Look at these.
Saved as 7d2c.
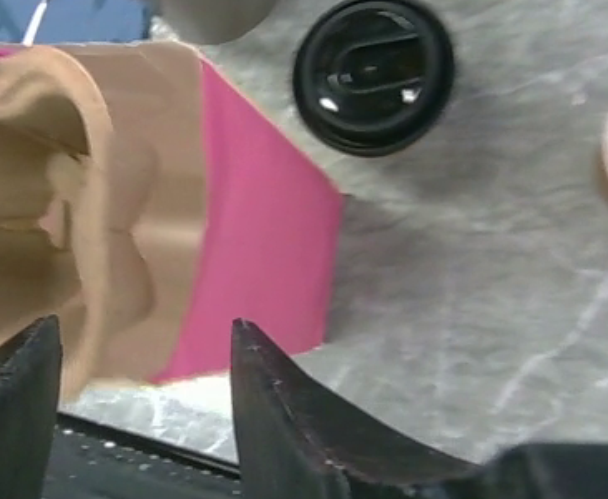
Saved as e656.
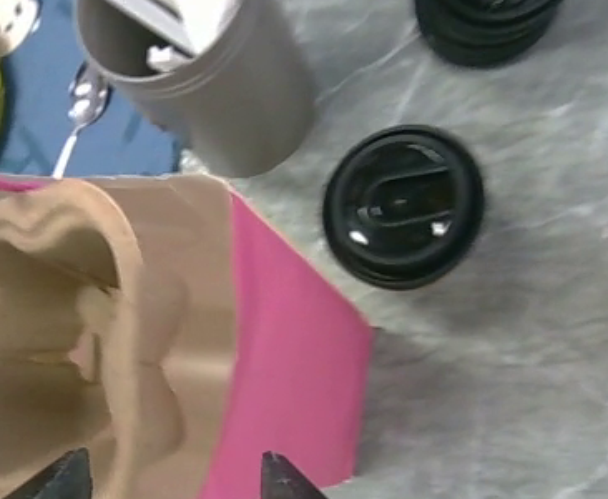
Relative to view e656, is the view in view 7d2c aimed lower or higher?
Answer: lower
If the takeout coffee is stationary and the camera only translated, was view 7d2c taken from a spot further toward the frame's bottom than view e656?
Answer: yes
